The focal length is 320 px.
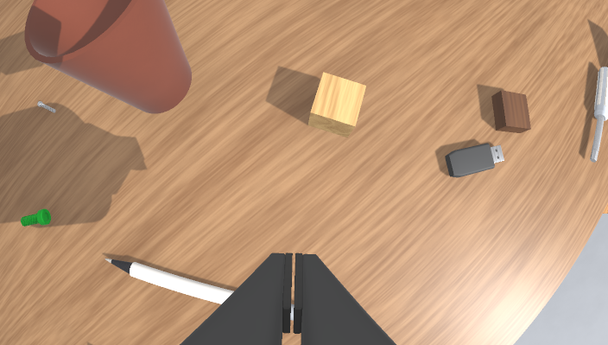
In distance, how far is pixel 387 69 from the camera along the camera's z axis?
218mm

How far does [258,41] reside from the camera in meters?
0.217

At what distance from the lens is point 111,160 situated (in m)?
0.201

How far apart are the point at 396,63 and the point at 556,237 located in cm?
19.7

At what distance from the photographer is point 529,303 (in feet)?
0.652

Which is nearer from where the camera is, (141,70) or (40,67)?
(141,70)

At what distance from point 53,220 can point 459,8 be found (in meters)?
0.377

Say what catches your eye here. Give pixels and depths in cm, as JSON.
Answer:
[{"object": "cube", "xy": [337, 105], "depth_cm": 18.4}, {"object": "pen", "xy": [176, 282], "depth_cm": 18.3}, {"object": "USB stick", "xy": [473, 159], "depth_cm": 20.3}, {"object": "block", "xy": [510, 111], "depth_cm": 20.3}, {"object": "cup", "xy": [124, 51], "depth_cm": 11.8}]

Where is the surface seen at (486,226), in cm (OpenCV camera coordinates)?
(13.3, 4.0, 20.6)

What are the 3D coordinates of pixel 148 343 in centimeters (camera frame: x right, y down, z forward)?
(-10.9, 12.1, 18.5)

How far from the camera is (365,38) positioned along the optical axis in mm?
221

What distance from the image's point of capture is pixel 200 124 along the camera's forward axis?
0.207 meters

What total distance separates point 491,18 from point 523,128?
10.8cm

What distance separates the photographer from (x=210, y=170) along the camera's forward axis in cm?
20.3

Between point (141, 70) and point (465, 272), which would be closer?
point (141, 70)

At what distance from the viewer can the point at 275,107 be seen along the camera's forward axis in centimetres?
21.1

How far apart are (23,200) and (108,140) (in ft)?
0.333

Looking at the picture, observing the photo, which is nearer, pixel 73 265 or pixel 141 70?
pixel 141 70
